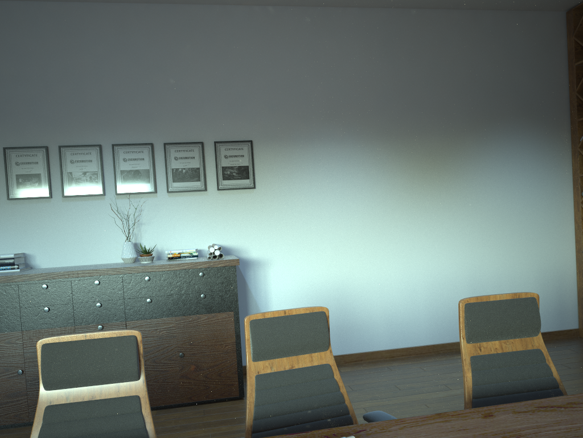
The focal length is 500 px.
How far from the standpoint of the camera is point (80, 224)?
15.8 ft

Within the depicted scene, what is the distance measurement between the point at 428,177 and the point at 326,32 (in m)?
1.86

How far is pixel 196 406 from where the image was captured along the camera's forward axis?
4300 millimetres

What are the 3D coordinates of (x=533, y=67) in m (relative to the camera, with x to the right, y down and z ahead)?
(2.72, -1.97, 5.66)

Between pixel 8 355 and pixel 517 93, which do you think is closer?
pixel 8 355

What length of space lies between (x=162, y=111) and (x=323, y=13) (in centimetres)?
194

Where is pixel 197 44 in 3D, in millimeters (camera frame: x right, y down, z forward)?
(-929, -1946, 4975)

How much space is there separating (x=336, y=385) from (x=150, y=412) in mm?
806

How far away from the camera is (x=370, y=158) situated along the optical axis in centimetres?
533

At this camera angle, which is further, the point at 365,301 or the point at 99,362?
the point at 365,301

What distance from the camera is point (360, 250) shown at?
534 centimetres

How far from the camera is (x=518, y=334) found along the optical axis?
2.30 m

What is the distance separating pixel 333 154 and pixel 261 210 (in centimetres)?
95

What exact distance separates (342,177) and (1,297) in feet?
10.9

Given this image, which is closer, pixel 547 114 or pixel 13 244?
pixel 13 244

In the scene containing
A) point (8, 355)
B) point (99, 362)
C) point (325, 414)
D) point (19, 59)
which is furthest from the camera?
point (19, 59)

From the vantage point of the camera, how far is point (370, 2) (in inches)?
203

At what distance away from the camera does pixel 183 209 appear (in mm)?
4984

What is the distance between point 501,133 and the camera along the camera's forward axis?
5.61m

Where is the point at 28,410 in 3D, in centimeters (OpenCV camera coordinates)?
(-213, 136, 408)

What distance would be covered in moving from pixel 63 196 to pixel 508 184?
15.3 feet

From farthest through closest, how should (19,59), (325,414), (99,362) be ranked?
(19,59) → (325,414) → (99,362)

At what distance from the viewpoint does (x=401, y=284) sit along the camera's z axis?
543 cm
